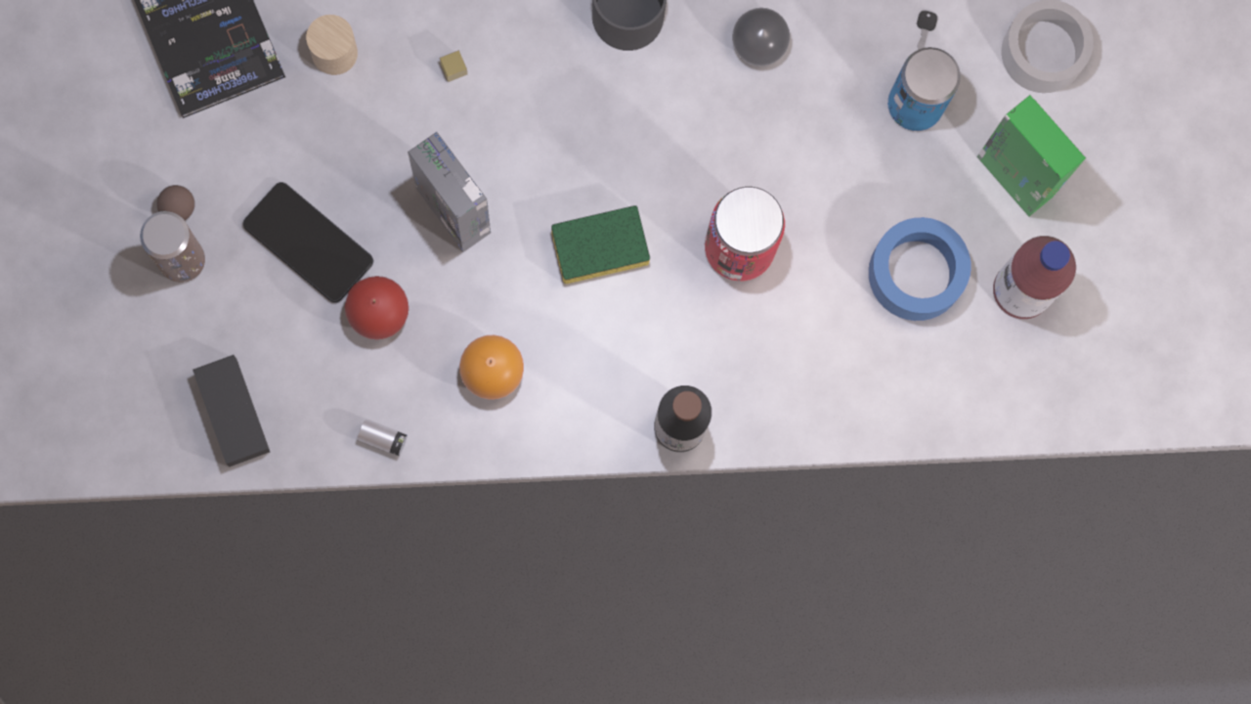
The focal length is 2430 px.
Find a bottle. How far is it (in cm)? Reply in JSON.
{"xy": [682, 418], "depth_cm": 259.4}
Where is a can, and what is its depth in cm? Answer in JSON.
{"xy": [172, 246], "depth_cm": 262.8}
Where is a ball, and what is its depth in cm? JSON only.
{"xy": [760, 36], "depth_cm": 276.0}
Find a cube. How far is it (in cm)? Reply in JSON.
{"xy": [453, 66], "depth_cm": 278.6}
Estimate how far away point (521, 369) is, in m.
2.705
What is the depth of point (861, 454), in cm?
274.6
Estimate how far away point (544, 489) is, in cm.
361.7
